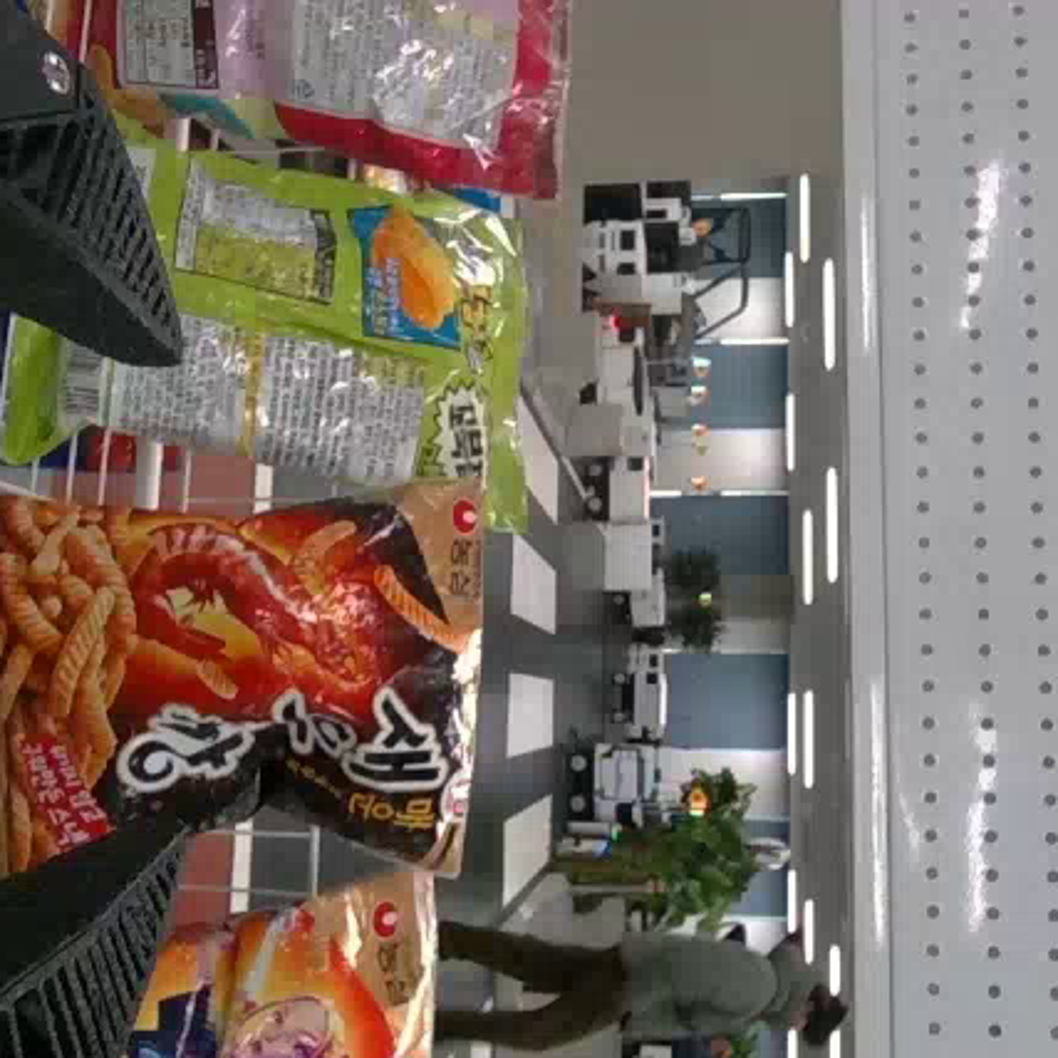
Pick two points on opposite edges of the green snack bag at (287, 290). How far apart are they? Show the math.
Actual size ≈ 12.9 cm
Edge pixels: (265, 462), (303, 174)
Apparent size = √((303 − 265)² + (462 − 174)²) = 290 px
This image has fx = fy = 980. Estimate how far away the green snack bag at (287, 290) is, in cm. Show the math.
Depth = focal length × actual size / apparent size = 980 × 12.9 / 290 = 43.6 cm
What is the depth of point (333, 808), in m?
0.39
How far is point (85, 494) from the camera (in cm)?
46.9
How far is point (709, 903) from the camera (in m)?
6.94
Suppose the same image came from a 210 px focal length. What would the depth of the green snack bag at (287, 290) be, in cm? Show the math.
Depth = focal length × actual size / apparent size = 210 × 12.9 / 290 = 9.3 cm
